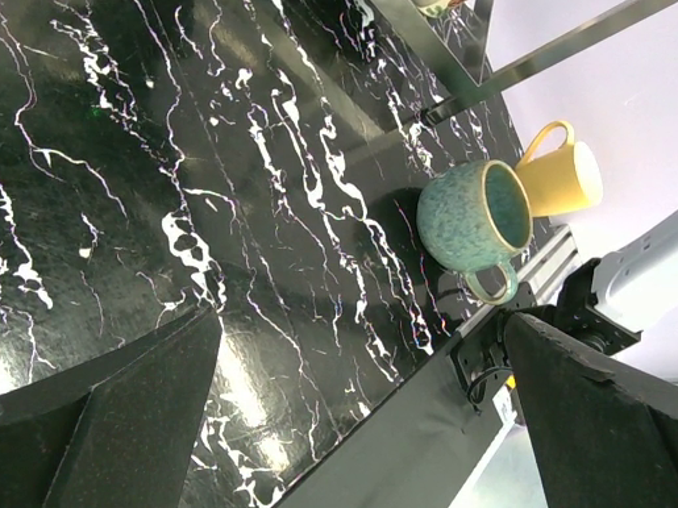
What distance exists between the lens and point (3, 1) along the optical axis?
300 millimetres

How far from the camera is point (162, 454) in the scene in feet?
0.363

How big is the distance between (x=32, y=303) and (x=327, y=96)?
0.299 metres

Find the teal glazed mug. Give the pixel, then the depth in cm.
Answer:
(473, 216), 45.9 cm

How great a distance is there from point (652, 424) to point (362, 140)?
441 mm

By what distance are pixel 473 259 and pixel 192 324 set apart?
0.390 m

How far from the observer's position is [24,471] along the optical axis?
0.220 ft

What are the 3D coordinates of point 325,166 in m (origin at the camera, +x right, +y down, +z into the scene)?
(-0.011, -0.076, 0.449)

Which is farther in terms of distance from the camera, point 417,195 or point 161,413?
point 417,195

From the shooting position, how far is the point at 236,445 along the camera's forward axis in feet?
1.093

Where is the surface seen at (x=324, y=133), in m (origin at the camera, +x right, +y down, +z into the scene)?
(-0.012, -0.107, 0.457)

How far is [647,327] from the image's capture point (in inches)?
17.39

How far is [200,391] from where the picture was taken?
0.136 meters

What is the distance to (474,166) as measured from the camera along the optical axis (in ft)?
1.573

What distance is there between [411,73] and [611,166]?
359 millimetres

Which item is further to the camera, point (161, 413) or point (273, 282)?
point (273, 282)

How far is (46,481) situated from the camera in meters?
0.072

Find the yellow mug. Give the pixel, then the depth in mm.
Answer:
[565,180], 601 mm

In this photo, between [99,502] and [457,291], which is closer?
[99,502]
